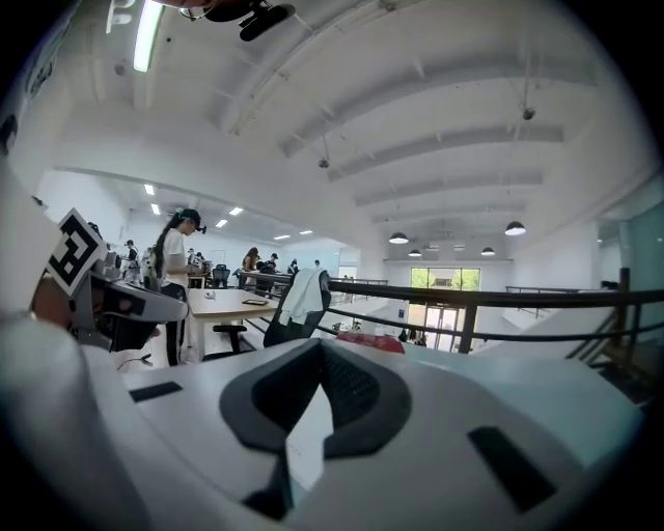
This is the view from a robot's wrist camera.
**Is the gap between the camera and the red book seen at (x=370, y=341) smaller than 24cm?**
No

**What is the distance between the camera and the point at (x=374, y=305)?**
That's 598.4cm.

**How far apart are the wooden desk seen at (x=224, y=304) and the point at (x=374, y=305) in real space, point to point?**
570.8cm or so.

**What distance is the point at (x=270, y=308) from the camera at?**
Depth: 125.3cm.

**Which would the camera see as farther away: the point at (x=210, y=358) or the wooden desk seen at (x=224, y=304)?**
The wooden desk seen at (x=224, y=304), it's more distant.

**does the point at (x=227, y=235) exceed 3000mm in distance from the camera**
Yes

